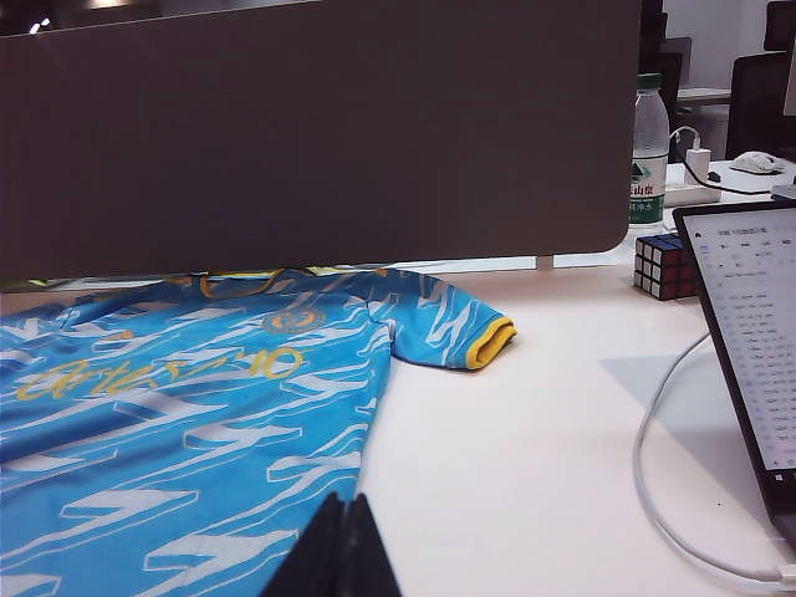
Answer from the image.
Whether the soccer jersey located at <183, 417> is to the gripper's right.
No.
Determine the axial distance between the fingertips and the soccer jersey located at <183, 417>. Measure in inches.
11.5in or so.
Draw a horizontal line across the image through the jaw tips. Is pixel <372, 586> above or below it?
Pixel <372, 586> appears below the jaw tips in the image.
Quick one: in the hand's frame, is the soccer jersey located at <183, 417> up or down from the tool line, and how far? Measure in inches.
The gripper should go 10.1in down.
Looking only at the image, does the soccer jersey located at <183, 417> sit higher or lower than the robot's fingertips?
In the image, the soccer jersey located at <183, 417> appears higher than the robot's fingertips.
